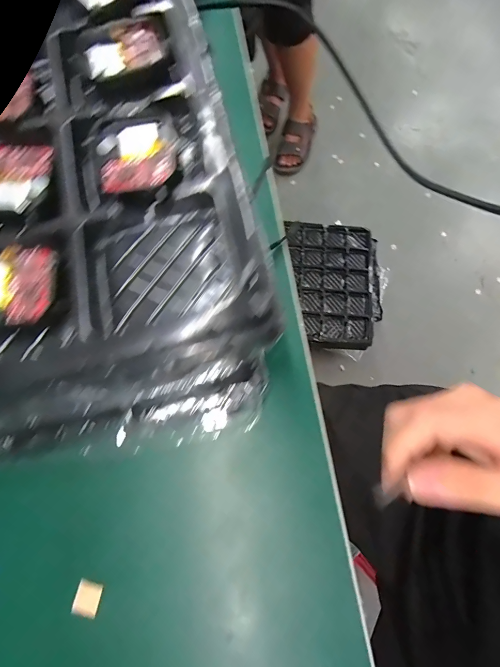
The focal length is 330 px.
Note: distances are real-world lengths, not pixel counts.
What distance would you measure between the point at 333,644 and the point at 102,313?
1.289 ft

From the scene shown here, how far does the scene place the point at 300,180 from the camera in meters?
1.14

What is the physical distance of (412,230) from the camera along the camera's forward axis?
116.6 centimetres

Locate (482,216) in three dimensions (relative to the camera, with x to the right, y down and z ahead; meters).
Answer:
(0.781, -0.393, 1.103)

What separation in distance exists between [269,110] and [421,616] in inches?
54.20

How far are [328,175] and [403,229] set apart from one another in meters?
0.33

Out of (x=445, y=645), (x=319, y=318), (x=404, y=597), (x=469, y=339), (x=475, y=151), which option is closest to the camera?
(x=445, y=645)

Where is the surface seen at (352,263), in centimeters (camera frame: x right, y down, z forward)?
(27.2, -18.5, 87.5)

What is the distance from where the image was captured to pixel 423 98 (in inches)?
46.61

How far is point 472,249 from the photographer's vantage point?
1.07m

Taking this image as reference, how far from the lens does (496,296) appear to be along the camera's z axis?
1.02 m

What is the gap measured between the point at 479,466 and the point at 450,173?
1.30 m

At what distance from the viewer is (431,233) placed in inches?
44.87

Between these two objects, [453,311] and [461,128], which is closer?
[453,311]

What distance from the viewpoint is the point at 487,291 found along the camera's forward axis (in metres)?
1.02

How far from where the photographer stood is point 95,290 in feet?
0.47

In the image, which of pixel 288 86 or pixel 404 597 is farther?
pixel 288 86

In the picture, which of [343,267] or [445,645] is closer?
[445,645]

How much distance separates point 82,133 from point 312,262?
2.553ft

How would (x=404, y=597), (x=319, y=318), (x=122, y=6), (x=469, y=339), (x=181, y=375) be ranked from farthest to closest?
(x=469, y=339), (x=319, y=318), (x=404, y=597), (x=122, y=6), (x=181, y=375)

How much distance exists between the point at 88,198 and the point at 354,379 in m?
0.92

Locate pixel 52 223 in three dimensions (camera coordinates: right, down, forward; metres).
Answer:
(-0.086, -0.048, 0.143)

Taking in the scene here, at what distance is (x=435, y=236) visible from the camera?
114.1 centimetres
